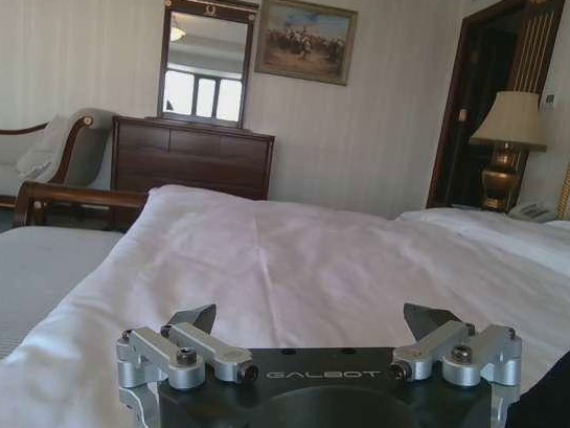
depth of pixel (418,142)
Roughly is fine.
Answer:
3.8 m
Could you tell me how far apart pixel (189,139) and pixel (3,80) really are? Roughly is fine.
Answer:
1.6 m
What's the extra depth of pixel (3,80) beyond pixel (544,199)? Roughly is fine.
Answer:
0.7 m
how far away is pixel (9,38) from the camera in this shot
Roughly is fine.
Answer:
3.1 m
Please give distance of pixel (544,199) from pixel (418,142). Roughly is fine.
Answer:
1.5 m
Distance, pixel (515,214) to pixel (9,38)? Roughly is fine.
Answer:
3.7 m
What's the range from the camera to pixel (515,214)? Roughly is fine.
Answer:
2.3 m
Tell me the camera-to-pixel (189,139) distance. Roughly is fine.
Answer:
3.0 m
